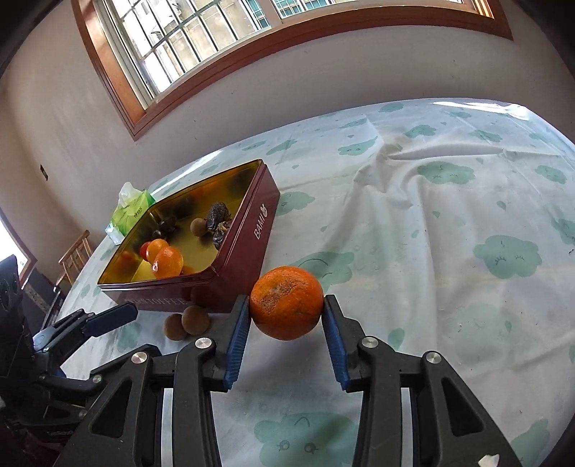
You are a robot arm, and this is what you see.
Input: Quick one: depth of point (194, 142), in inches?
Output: 29.2
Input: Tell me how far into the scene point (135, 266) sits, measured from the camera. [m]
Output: 0.291
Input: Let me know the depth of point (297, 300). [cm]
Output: 10.6
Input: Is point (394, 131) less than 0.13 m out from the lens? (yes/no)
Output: no
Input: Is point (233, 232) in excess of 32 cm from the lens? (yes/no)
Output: no
